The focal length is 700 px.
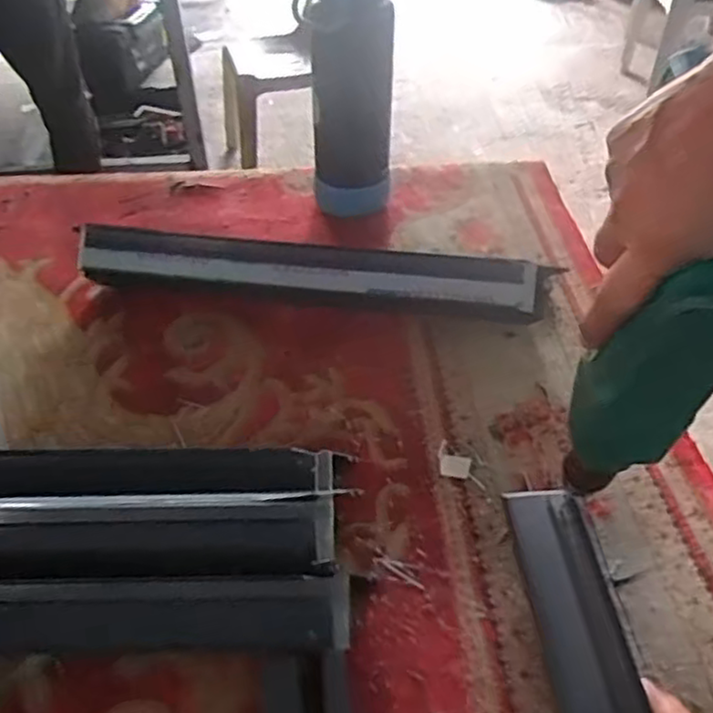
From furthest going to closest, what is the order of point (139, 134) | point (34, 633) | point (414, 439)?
point (139, 134) → point (414, 439) → point (34, 633)

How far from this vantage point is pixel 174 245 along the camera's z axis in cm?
74.8

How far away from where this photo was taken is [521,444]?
0.61 metres

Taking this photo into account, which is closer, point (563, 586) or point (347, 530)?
point (563, 586)

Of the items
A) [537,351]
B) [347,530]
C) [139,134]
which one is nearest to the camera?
[347,530]

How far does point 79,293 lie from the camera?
2.481 ft

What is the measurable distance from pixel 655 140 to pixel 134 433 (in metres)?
0.48

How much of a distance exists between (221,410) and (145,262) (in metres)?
0.21

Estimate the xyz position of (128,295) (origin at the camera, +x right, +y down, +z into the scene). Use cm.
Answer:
(-24.3, -6.5, 75.1)

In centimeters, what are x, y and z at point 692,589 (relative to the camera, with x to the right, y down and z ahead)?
(23.3, 16.2, 49.0)

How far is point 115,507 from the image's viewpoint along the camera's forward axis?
515 mm

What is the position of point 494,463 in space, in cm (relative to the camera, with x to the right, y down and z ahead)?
(11.6, 9.0, 59.2)

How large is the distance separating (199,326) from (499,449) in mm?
323

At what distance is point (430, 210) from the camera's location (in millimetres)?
878

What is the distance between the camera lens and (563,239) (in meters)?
0.84

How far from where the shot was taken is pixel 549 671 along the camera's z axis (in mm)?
476

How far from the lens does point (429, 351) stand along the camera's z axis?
0.69 m

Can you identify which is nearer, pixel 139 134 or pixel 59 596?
pixel 59 596

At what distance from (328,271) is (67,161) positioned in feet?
6.51

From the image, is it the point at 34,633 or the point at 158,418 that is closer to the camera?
the point at 34,633

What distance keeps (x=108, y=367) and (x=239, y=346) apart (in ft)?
0.42

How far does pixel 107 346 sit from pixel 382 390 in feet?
0.91

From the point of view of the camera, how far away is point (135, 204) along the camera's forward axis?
890 mm
